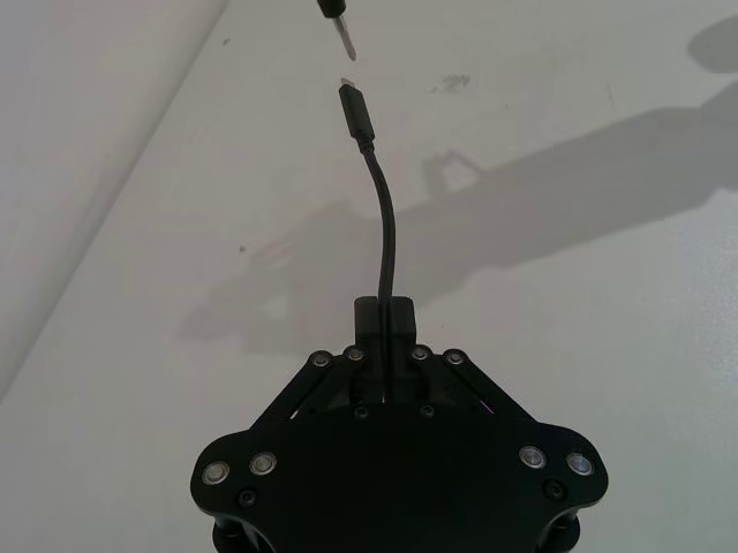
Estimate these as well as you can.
sensor-to-point (371, 44) distance: 42.2 cm.
point (449, 482) to point (717, 52) dist: 33.1 cm.
point (73, 464) depth from viewpoint: 31.4 cm.
point (371, 44)–point (610, 186) distance: 26.7 cm.
